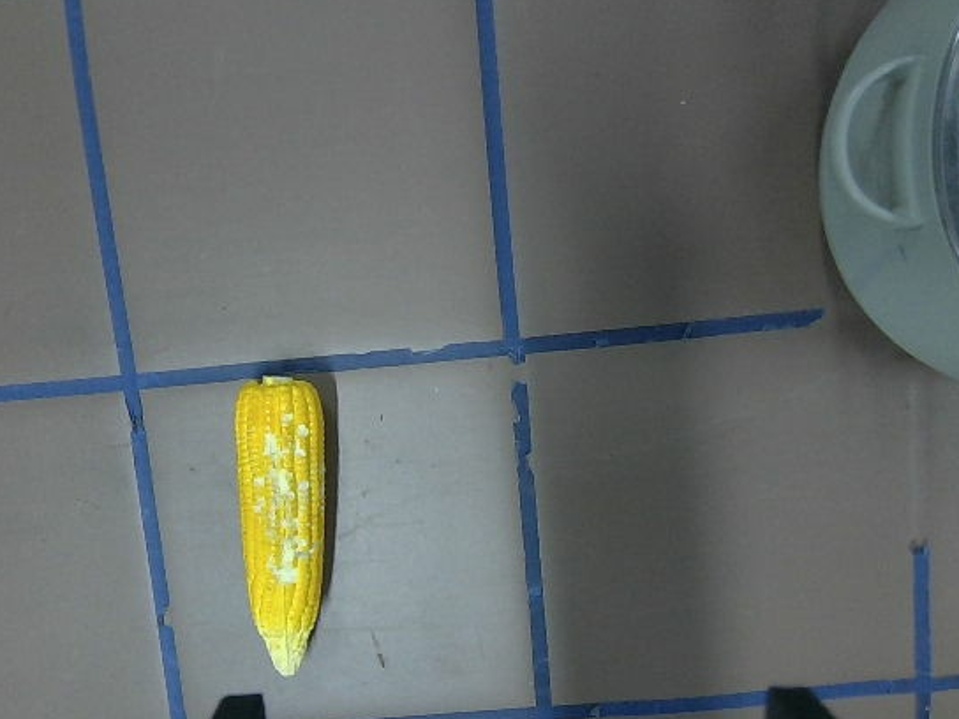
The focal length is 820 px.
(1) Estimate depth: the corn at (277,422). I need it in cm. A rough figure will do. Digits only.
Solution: 46
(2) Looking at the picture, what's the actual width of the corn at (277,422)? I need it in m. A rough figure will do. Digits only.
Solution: 0.05
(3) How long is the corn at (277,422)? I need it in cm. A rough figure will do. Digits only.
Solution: 18
